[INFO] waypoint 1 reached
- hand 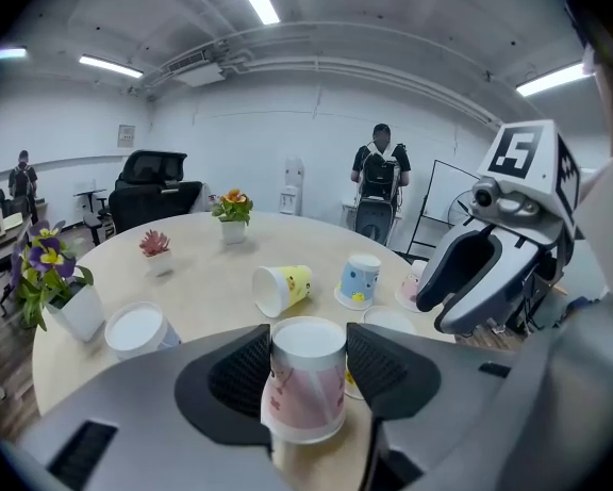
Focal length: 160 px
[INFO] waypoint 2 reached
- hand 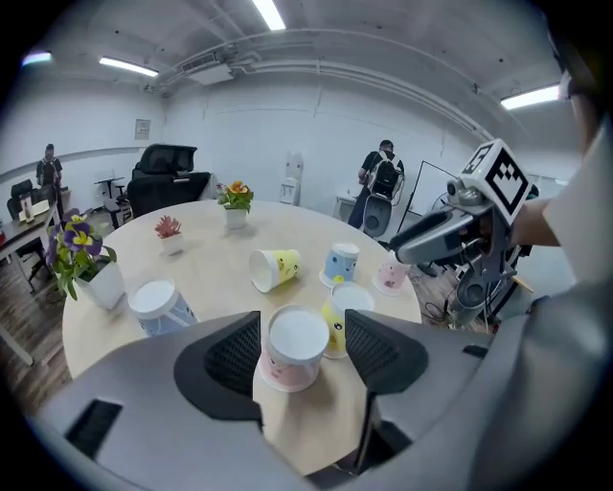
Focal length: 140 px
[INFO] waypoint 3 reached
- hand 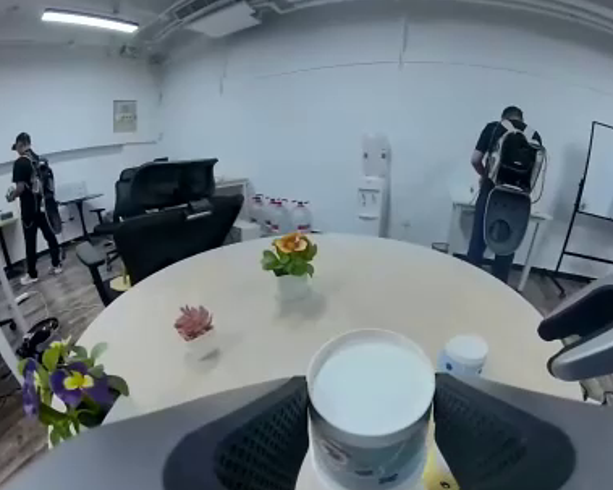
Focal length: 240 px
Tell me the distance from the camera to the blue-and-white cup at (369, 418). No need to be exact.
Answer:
7cm
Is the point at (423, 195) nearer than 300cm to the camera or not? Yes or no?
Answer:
yes
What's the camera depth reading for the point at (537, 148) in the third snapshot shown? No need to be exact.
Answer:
111cm
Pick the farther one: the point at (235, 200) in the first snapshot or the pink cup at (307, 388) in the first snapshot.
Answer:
the point at (235, 200) in the first snapshot
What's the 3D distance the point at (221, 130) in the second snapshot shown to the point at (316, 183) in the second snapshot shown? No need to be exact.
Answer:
237cm
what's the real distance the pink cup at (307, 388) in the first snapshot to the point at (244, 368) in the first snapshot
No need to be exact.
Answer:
5cm
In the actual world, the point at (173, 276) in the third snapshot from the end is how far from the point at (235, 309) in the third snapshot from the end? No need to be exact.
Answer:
16cm
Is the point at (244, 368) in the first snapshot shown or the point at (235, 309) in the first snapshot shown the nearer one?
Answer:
the point at (244, 368) in the first snapshot shown
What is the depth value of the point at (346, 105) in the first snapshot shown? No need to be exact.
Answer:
212cm
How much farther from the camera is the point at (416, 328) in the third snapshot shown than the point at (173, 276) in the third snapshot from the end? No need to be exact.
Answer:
14cm
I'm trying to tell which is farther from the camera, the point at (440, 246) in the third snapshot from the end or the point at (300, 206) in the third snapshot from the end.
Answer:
the point at (300, 206) in the third snapshot from the end
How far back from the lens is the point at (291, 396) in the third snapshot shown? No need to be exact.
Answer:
8cm
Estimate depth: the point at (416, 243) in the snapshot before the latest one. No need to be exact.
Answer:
14cm
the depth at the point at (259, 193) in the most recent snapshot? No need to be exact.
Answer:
344cm
